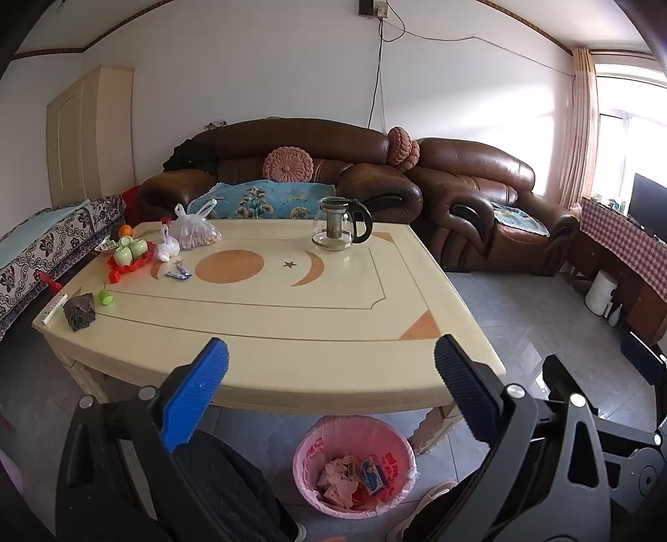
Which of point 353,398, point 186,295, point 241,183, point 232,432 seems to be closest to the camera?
point 353,398

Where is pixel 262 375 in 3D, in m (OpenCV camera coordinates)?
(-0.122, 0.183, 0.401)

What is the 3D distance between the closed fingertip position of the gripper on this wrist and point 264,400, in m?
0.342

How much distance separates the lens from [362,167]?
1682 millimetres

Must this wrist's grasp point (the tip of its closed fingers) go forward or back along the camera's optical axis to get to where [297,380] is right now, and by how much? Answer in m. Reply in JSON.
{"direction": "forward", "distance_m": 0.269}

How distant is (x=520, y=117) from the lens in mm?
1797

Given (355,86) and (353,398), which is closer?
(353,398)

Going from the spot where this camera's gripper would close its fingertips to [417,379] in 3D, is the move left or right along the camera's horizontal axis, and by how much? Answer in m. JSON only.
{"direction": "right", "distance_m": 0.148}

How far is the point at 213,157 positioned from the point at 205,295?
164.3cm

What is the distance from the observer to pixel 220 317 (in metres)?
0.516

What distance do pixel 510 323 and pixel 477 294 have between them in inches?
11.95

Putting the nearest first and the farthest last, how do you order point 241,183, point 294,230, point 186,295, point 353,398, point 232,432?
point 353,398
point 186,295
point 232,432
point 294,230
point 241,183

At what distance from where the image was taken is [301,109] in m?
1.894

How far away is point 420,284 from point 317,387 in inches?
16.45

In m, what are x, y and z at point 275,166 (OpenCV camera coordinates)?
(-0.411, -0.720, 1.703)

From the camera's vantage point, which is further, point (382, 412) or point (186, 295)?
point (186, 295)

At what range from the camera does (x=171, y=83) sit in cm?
163.5

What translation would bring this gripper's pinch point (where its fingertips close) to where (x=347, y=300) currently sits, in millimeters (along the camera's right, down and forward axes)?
(34, 42, 467)

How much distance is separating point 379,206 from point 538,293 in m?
1.396

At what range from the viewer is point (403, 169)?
6.260 ft

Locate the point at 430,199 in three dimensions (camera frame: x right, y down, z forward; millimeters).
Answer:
(611, -433, 1492)

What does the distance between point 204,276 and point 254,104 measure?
6.273ft

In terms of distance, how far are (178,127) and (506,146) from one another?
129.24 inches

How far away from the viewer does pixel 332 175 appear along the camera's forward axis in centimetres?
179.7

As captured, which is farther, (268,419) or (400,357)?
(268,419)

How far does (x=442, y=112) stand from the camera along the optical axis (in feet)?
6.161

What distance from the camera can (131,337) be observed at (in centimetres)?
42.0
